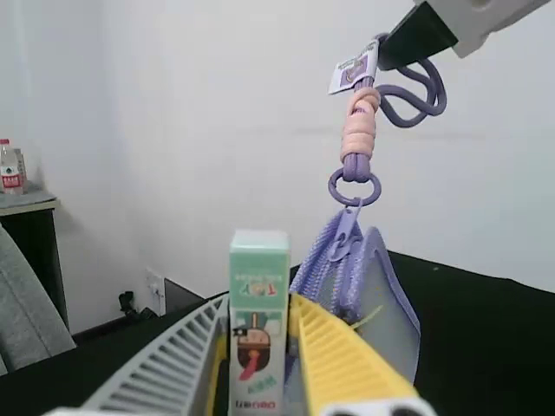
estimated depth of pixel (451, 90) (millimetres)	568
